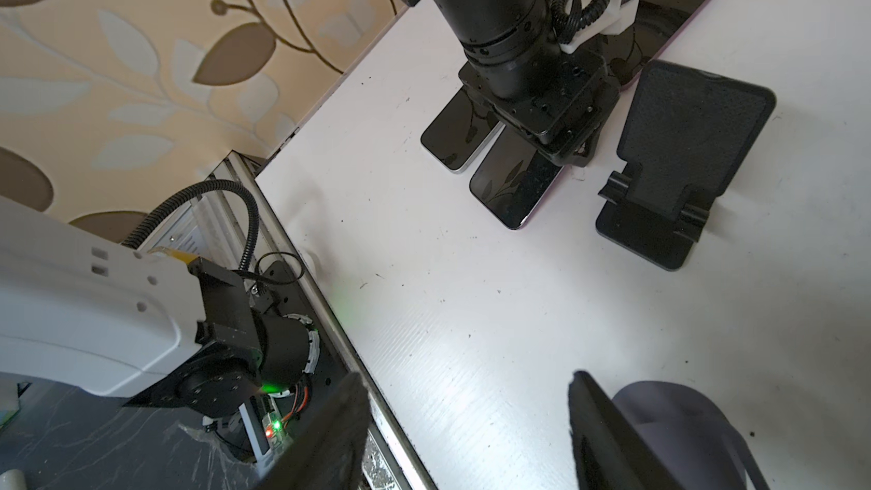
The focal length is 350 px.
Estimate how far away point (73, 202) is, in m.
0.435
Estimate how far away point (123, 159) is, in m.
0.443
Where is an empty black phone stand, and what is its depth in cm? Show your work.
Location: (679, 158)
Endpoints: (623, 246), (716, 74)
Size in the image = √((716 - 623)² + (246 - 74)²) = 196 px
Actual size ≈ 13.7 cm
Distance = focal length × actual size / size in the image = 350 × 13.7 / 196 = 24.5 cm
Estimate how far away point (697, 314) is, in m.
0.257
